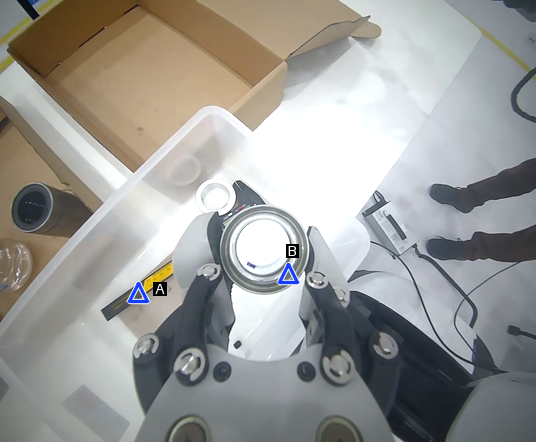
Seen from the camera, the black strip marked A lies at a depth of 235 mm.
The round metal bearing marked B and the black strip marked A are 214 mm apart.
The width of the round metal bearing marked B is 50 mm.
